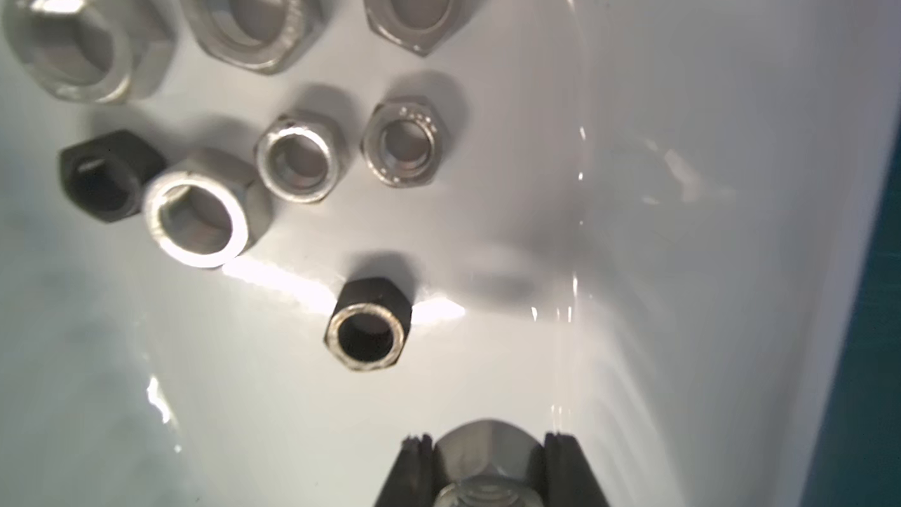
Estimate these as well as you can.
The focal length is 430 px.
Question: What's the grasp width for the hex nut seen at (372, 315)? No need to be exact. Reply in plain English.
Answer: Measured across, the hex nut seen at (372, 315) comes to 2 centimeters.

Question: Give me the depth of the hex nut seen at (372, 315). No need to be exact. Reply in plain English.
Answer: The range from the camera to the hex nut seen at (372, 315) is 11 centimeters.

